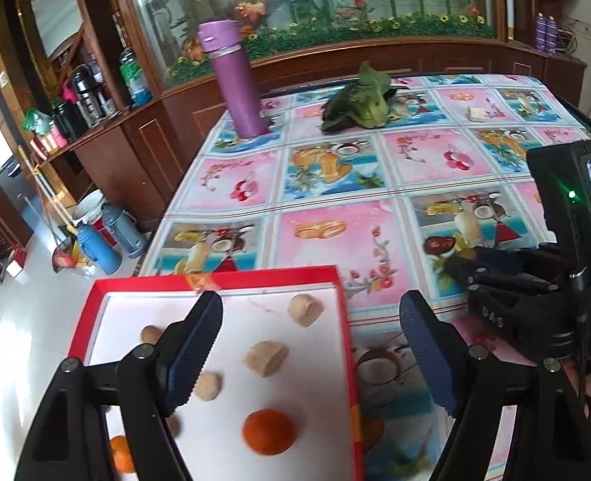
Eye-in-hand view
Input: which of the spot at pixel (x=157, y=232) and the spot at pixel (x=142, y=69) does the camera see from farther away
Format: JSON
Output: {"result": "spot at pixel (x=142, y=69)"}
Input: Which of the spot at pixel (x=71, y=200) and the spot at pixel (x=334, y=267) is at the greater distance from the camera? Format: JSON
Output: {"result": "spot at pixel (x=71, y=200)"}
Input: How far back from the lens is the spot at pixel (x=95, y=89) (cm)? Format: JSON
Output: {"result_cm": 117.8}
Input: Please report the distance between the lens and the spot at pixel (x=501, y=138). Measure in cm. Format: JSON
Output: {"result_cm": 33.0}
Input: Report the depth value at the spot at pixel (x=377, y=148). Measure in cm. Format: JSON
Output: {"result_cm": 37.1}
